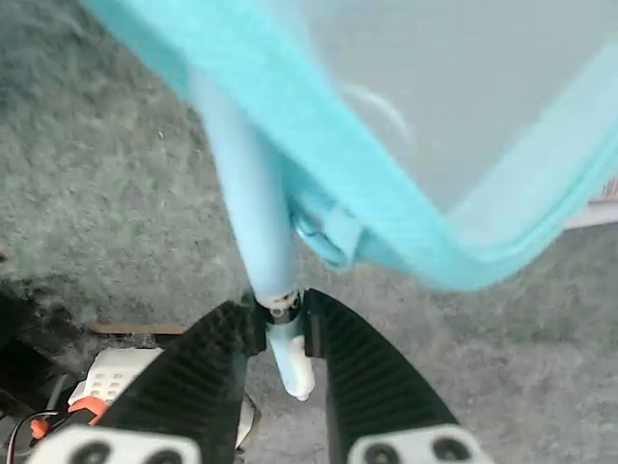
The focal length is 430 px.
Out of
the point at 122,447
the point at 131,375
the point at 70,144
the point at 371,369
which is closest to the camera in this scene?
the point at 122,447

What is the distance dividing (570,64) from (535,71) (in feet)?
0.043

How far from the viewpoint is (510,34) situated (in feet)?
0.477

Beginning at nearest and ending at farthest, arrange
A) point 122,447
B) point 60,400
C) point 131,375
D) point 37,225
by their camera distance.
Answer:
point 122,447
point 37,225
point 131,375
point 60,400

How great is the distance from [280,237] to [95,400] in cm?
21.4

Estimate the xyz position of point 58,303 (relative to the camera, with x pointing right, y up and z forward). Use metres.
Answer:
(-0.141, -0.038, 0.236)

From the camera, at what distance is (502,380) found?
0.809 feet

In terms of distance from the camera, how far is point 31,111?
180mm

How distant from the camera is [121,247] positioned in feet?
0.706

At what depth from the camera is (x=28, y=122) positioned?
0.598 ft

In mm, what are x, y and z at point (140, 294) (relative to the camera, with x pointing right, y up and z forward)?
(-94, -33, 231)

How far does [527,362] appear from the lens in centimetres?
23.8

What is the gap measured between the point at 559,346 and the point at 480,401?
0.058 metres

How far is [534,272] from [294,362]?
13.3cm

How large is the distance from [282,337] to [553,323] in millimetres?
162

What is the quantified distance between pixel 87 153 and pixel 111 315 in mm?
97

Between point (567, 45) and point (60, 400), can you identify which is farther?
point (60, 400)

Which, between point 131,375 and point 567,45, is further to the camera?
point 131,375

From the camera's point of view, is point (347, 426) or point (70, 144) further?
point (70, 144)

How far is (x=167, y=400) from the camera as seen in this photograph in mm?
84

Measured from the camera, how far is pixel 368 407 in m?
0.089

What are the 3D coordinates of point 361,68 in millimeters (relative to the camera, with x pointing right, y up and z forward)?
(15, 56, 149)

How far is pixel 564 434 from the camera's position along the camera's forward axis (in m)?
0.270
